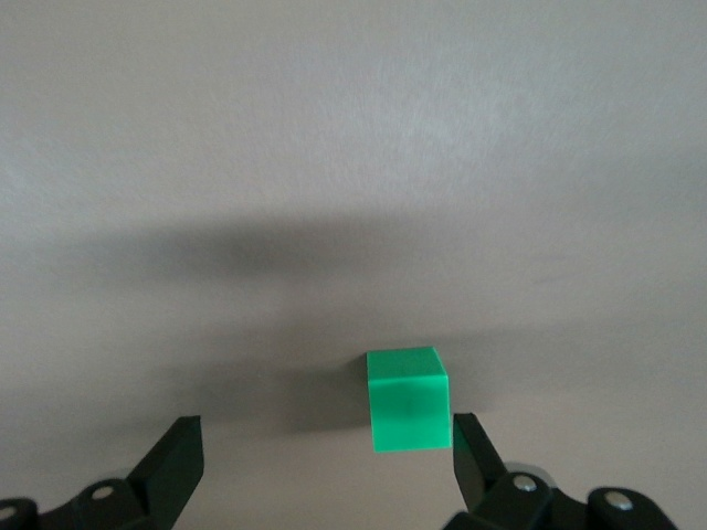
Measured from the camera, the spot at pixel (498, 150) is 19.5 centimetres away.
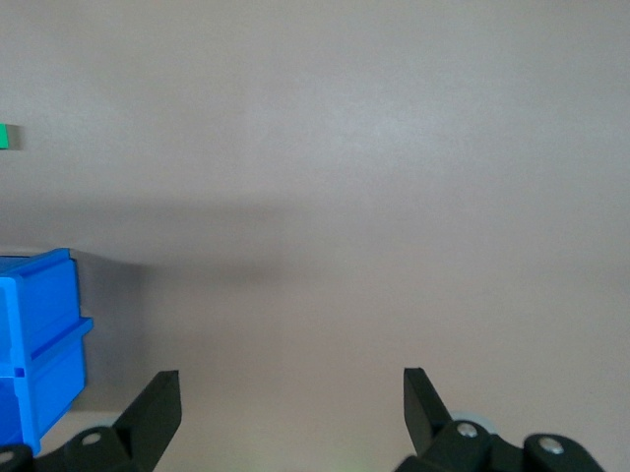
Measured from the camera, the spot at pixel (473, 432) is 10.1 centimetres away.
